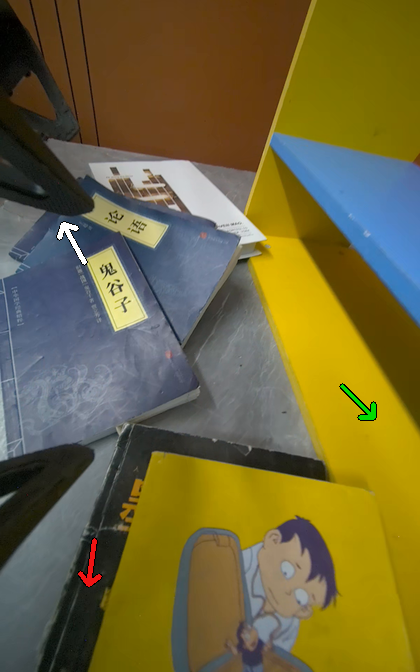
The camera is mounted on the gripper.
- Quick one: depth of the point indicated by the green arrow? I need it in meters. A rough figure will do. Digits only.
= 0.23
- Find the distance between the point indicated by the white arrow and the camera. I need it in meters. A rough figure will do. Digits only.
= 0.27
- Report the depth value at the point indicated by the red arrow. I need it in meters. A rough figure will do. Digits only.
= 0.13
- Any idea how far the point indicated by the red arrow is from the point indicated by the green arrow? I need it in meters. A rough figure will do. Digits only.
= 0.24
